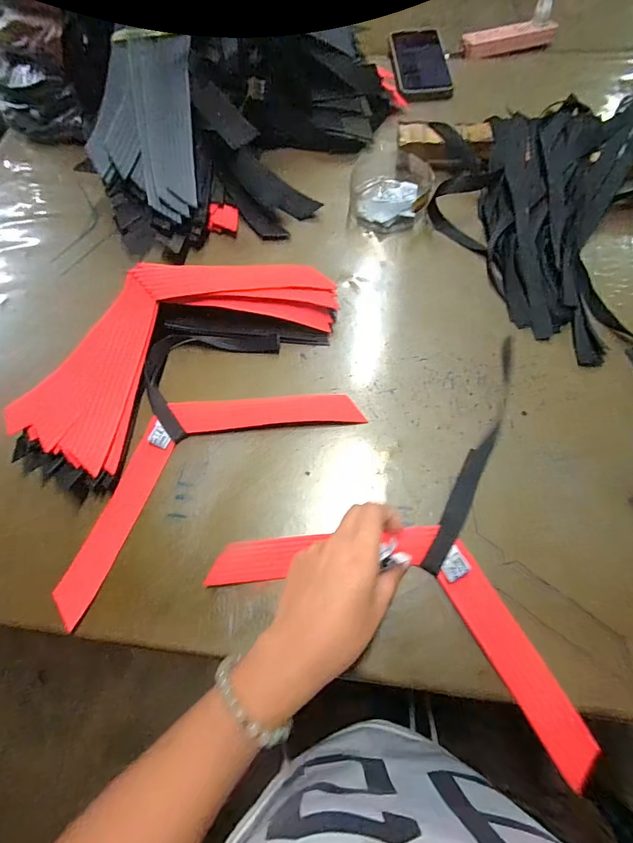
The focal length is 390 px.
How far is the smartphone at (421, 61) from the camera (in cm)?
60.7
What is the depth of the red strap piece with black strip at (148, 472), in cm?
38.2
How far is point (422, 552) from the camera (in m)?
0.342
